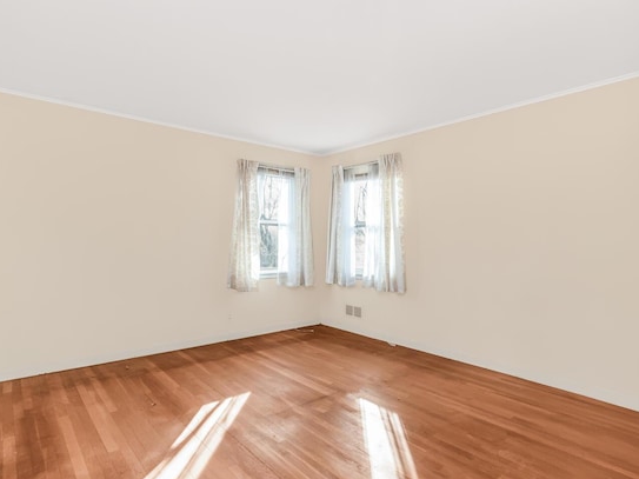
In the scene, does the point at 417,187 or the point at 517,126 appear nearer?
the point at 517,126

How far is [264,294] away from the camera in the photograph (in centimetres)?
487

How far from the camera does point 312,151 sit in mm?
5302

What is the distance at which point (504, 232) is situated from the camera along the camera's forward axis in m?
3.60

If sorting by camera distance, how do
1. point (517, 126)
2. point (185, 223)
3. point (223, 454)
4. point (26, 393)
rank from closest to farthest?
point (223, 454) < point (26, 393) < point (517, 126) < point (185, 223)

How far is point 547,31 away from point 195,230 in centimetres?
365

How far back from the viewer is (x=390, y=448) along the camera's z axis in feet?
7.30

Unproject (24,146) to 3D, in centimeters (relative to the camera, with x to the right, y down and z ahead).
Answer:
(-265, -83, 314)

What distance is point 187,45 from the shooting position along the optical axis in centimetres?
238

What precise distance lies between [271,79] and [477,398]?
10.0 feet

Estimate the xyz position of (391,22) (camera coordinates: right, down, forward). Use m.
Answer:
(0.42, -1.28, 2.18)

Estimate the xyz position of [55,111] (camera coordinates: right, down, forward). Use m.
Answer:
(-2.47, -1.20, 3.29)

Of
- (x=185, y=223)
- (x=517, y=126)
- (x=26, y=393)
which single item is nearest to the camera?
(x=26, y=393)

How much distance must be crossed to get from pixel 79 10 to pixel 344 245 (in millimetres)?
3689

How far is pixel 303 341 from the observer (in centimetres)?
457

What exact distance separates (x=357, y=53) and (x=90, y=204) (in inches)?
113

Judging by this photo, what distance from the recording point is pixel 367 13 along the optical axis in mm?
2079

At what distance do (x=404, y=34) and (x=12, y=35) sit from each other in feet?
8.19

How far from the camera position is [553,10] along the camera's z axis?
2097 mm

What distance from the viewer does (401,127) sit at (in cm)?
420

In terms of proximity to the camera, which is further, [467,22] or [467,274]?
[467,274]

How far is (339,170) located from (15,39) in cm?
358

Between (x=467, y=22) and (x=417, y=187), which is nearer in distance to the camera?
(x=467, y=22)
